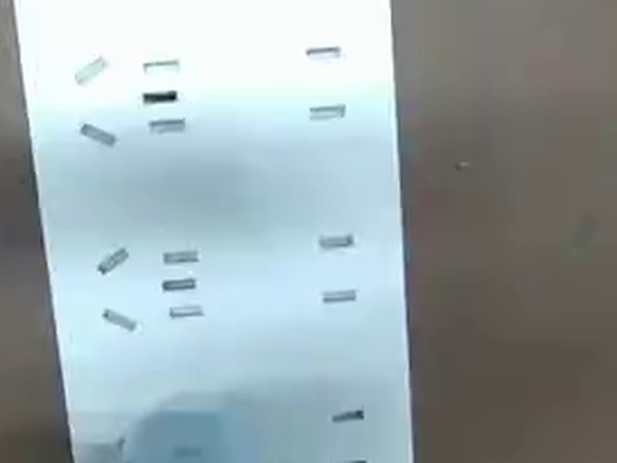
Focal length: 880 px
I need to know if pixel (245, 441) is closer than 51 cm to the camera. Yes.
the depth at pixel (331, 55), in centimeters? 19.4 cm.
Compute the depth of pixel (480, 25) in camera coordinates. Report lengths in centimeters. 21.7 cm.
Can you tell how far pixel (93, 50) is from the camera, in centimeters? 18.7 cm.
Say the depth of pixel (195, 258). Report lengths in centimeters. 19.6 cm.
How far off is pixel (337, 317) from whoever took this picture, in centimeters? 20.1 cm.
